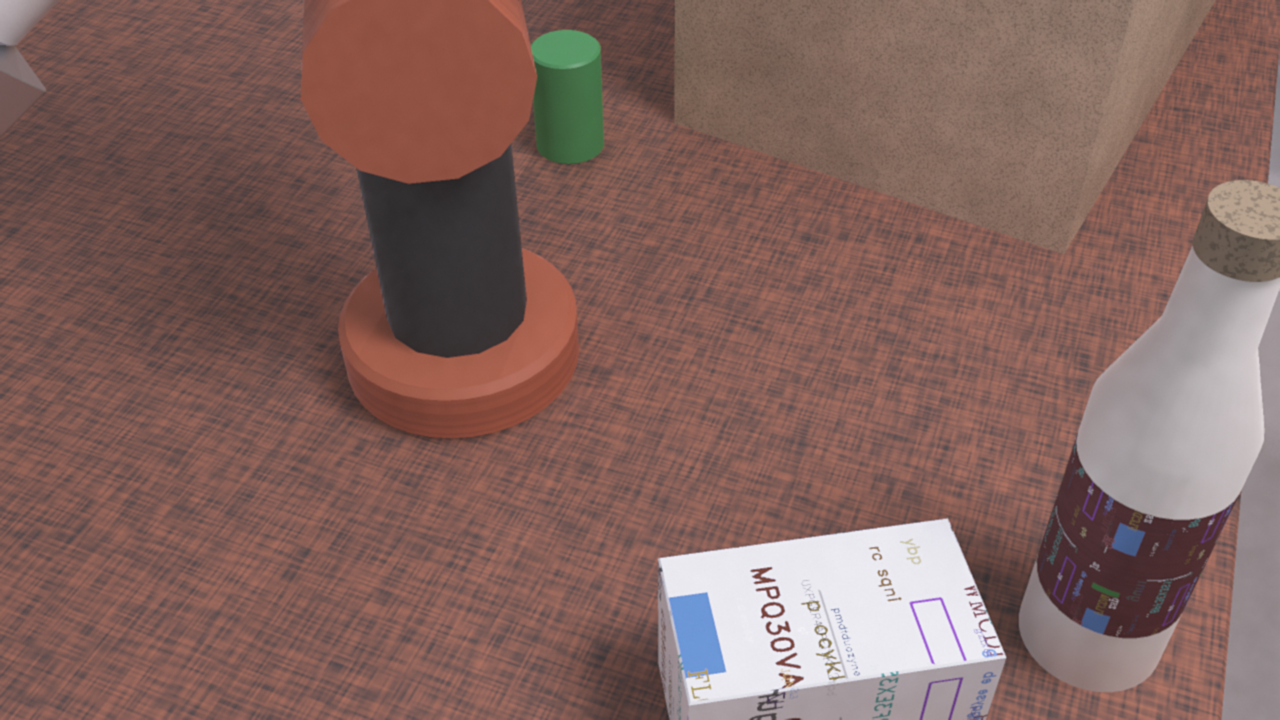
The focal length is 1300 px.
> Does the cylinder at pixel <568, 96> appear deeper in the image than the box at pixel <828, 630>?
A. No
B. Yes
B
> Tell which is farther away: the spot at pixel <52, 541> or the bottle at pixel <1159, 458>.
A. the bottle at pixel <1159, 458>
B. the spot at pixel <52, 541>
B
> From where this photo was taken, how far away is the spot at pixel <386, 412>?
A. 64.8 cm
B. 119.0 cm
A
